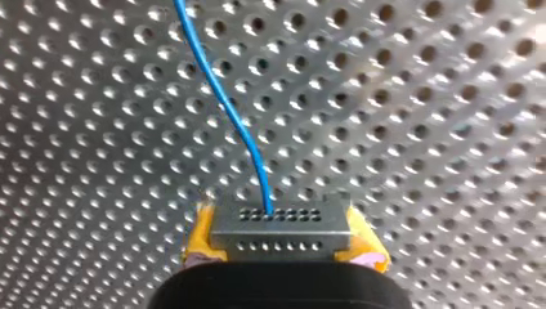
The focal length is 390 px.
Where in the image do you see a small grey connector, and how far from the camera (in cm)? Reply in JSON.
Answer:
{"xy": [280, 225], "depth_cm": 11.5}

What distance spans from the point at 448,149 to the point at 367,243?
113 millimetres

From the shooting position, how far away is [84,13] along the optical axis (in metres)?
0.204

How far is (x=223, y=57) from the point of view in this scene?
7.89 inches

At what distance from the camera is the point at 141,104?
0.225 meters

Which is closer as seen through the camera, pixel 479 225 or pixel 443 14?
pixel 443 14

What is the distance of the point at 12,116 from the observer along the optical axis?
0.814ft

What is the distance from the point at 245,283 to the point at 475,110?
0.520 feet

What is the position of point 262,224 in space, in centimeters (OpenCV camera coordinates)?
(-0.4, 1.8, 11.5)

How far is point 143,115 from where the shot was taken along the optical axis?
22.8 cm

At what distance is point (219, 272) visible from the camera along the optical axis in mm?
83

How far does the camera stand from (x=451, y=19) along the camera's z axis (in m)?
0.171

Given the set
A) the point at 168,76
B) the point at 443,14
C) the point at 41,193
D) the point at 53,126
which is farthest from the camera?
the point at 41,193

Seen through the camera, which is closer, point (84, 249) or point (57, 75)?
point (57, 75)

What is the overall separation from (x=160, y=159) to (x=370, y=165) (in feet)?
0.417

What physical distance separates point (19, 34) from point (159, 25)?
0.281ft

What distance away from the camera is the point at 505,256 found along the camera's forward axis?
0.752ft

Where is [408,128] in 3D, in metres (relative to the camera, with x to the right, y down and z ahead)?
(0.069, -0.019, 0.200)
